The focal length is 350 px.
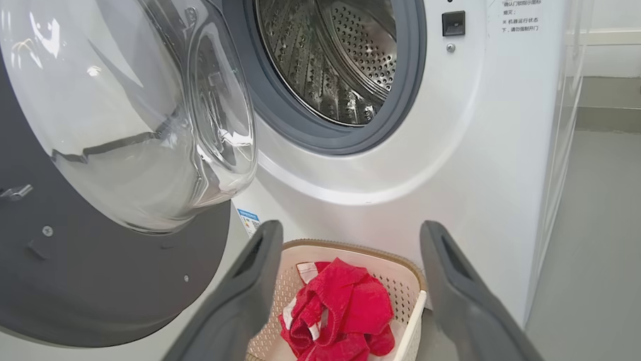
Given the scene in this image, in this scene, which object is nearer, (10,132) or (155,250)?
(10,132)

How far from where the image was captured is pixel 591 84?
1131mm

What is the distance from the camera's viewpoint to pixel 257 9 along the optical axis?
633mm

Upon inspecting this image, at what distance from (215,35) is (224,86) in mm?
60

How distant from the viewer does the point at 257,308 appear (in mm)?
86

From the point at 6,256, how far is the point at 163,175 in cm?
14.4

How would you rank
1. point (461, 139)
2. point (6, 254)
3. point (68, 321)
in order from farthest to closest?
point (461, 139) → point (68, 321) → point (6, 254)

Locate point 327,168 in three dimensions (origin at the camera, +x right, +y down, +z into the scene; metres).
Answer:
(0.012, -0.020, 0.609)

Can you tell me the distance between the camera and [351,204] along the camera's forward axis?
58.8cm

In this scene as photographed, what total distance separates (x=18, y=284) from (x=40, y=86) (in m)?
0.146

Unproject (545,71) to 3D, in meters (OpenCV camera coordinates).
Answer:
(0.213, -0.103, 0.324)

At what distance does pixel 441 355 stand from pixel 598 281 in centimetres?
33.8

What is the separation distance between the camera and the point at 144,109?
1.102ft

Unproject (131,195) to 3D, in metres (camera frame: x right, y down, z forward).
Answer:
(-0.176, 0.015, 0.334)

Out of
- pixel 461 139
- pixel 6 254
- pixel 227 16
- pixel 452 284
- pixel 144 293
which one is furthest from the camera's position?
pixel 227 16

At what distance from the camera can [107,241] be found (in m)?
0.311

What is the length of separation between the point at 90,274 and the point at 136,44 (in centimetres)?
20.8

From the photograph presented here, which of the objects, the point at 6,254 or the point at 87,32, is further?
the point at 87,32

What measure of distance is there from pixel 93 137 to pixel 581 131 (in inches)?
49.74

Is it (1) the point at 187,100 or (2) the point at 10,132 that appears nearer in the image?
(2) the point at 10,132

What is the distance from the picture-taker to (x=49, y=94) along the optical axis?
0.277 m

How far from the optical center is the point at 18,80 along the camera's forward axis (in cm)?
26.1

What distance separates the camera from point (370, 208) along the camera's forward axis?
1.850ft
